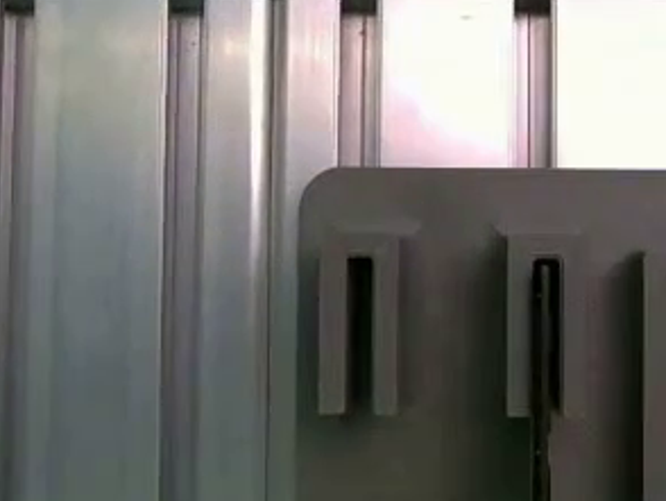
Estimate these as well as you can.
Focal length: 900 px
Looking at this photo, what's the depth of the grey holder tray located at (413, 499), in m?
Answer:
0.196 m
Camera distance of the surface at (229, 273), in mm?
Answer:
208 mm
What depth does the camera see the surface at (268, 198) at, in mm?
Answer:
208 mm
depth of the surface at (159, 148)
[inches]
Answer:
8.3 in
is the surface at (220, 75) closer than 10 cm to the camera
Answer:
No
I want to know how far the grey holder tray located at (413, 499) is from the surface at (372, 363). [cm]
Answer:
3.9 cm
